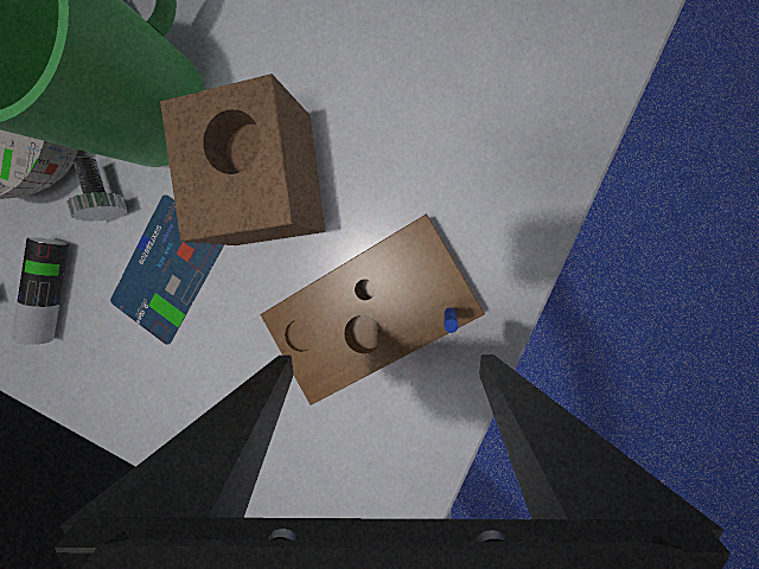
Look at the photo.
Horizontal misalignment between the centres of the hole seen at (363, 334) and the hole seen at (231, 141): 4 in
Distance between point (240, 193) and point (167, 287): 4 in
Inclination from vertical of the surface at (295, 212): 1 deg
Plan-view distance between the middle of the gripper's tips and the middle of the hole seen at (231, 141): 5 in
